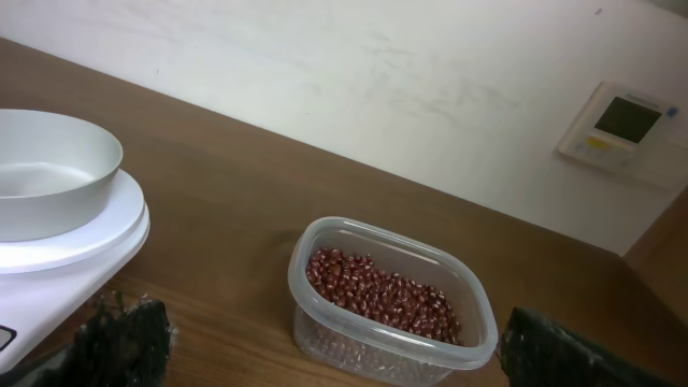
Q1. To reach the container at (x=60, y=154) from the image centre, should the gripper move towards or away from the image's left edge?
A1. Towards.

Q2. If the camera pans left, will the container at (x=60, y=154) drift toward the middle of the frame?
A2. Yes.

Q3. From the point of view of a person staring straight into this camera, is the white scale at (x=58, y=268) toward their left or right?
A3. Right.

